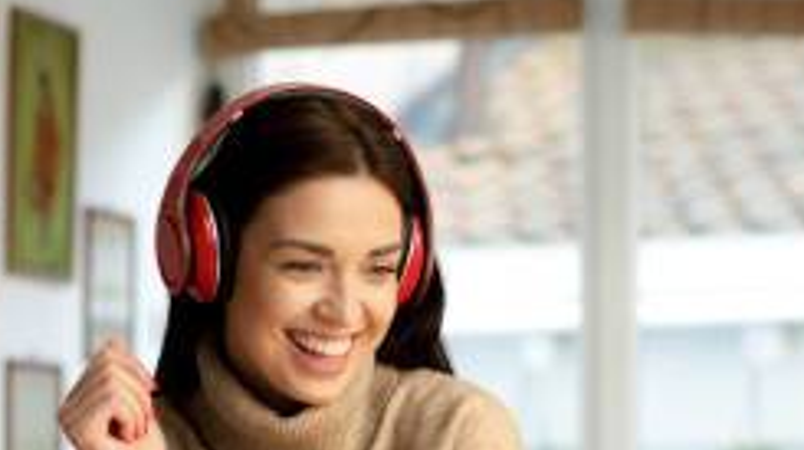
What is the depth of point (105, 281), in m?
5.727
